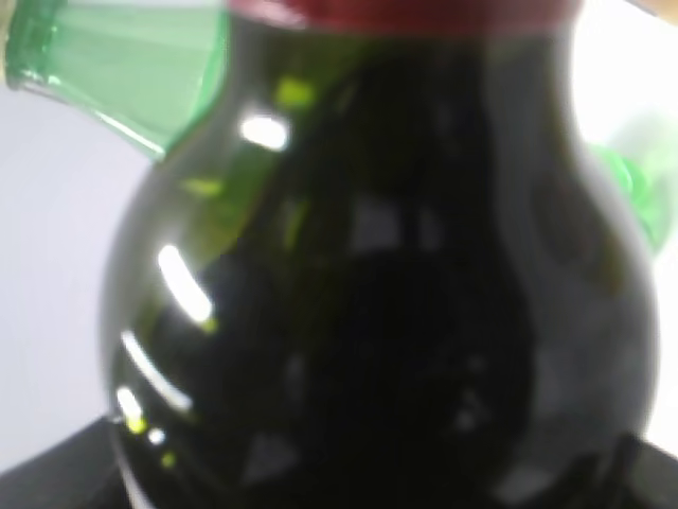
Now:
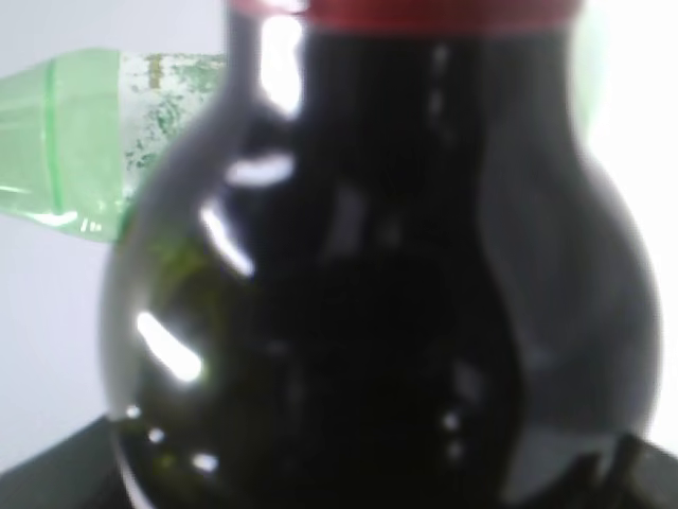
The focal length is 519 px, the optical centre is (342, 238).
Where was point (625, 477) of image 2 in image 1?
on the gripper
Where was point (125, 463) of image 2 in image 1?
on the gripper
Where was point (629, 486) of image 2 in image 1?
on the gripper
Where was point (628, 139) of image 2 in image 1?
out of view
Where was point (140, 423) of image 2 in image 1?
on the gripper
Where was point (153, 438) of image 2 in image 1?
on the gripper
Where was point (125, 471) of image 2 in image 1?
on the gripper
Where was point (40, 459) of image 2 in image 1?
on the gripper
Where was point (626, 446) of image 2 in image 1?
on the gripper
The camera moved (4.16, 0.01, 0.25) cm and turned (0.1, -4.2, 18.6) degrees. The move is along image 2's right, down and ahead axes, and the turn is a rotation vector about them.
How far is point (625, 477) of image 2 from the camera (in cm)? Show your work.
Match in image 1: it moves with the camera, so can't triangulate
Estimated depth ≈ 6.8 cm
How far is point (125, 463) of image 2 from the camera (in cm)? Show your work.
Match in image 1: it moves with the camera, so can't triangulate
Estimated depth ≈ 7.1 cm
